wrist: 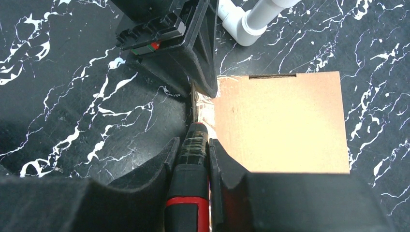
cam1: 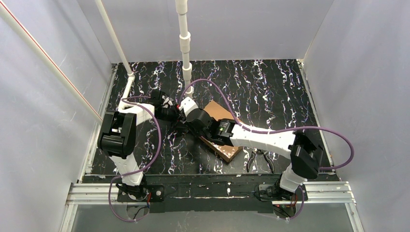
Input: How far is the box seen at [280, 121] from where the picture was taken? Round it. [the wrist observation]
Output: About 24 cm
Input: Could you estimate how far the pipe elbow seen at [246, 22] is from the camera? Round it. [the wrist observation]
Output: About 25 cm
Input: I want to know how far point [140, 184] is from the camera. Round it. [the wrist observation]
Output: About 7 cm
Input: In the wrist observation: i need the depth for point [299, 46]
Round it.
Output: About 32 cm
